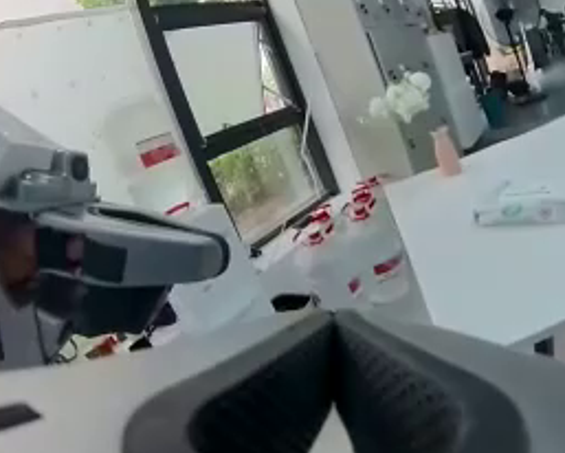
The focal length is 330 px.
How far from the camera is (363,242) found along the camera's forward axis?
1598 millimetres

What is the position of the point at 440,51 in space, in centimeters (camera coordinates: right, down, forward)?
(129.5, -140.4, 225.6)

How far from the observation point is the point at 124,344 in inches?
59.68

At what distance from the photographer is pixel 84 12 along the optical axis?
1.460m

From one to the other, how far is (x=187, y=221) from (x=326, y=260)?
69.4cm

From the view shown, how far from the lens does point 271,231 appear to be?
2252 millimetres

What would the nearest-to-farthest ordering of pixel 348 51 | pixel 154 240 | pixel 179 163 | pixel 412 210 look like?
pixel 154 240, pixel 412 210, pixel 179 163, pixel 348 51

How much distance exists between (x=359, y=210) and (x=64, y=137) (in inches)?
59.85

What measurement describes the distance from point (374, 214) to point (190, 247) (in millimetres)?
1550

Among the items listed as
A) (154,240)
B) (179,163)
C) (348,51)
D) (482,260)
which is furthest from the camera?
(348,51)

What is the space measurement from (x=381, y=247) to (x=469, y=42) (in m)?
3.304

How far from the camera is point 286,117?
7.541ft

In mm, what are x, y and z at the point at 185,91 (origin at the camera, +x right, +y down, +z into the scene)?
(-605, -790, 1873)

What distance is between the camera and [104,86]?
5.194 ft

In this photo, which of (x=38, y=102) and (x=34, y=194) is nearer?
(x=34, y=194)

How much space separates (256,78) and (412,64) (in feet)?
3.678

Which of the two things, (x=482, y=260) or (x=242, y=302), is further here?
(x=242, y=302)

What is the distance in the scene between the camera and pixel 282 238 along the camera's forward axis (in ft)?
6.950

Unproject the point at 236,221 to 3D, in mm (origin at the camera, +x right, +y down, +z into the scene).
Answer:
(-293, -31, 2134)

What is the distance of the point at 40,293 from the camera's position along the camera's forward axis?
0.203 metres

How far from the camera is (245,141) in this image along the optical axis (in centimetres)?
207.5

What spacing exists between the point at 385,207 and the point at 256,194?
3.009 feet

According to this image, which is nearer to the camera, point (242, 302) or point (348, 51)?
point (242, 302)
